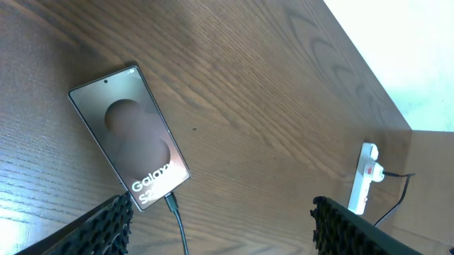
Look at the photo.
The white adapter sits, compared with the phone, to the right in the photo.
Distance to the camera of the white adapter, compared with the phone: farther.
The way the phone must go, vertically in the frame, to land at the white adapter is down.
